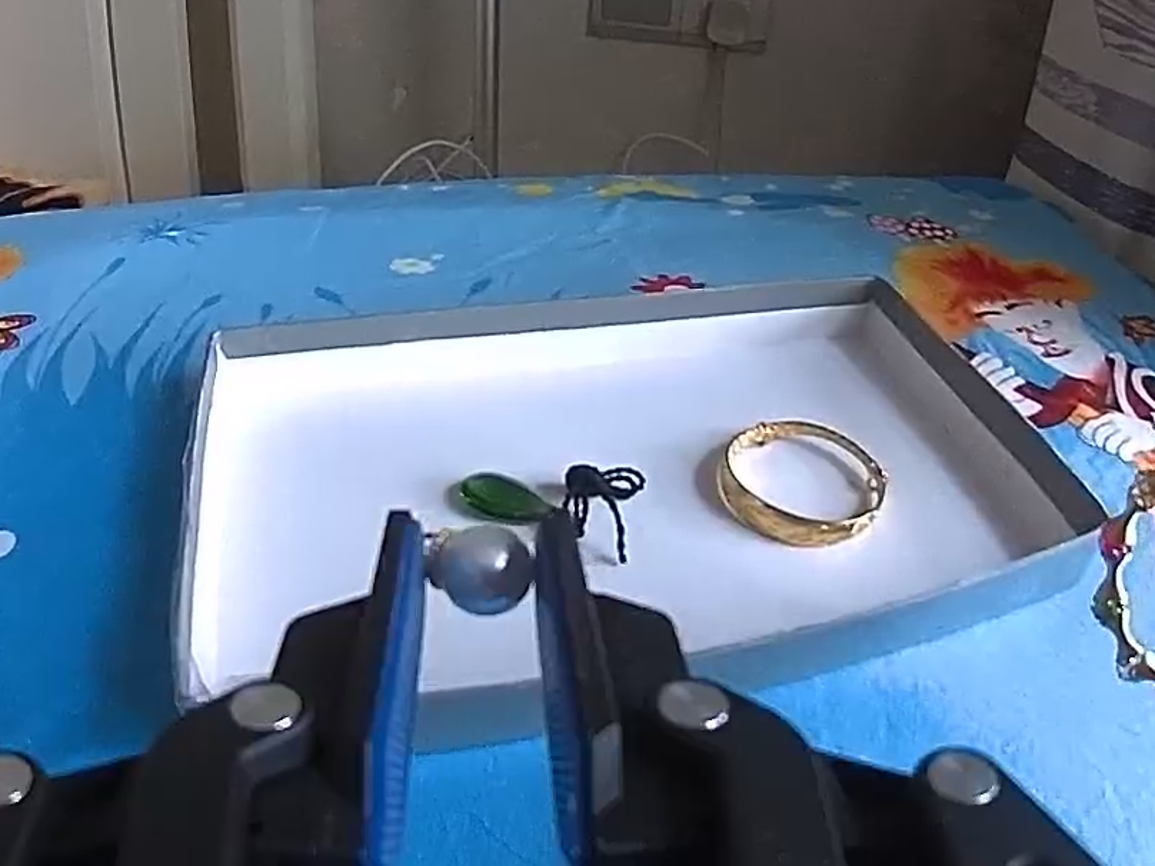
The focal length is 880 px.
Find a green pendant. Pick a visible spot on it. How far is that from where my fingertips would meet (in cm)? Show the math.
Where the fingertips would meet: at (478, 553), depth ≈ 13.1 cm
Green pendant: at (492, 495), depth ≈ 28.9 cm
Forward = object depth − fingertip depth = 28.9 − 13.1 = 15.8 cm
Right of the fingertips ≈ 0.4 cm
Down from the fingertips ≈ 2.2 cm
Straight-line distance = √(forward² + right² + down²) = √(15.8² + 0.4² + 2.2²) = 16.0 cm
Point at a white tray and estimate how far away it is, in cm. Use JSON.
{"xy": [999, 427], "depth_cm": 30.0}
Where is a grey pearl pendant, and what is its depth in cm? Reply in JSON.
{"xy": [481, 570], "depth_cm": 11.7}
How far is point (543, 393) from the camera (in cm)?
34.3
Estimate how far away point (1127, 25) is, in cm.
49.1
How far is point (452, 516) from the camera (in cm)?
28.9
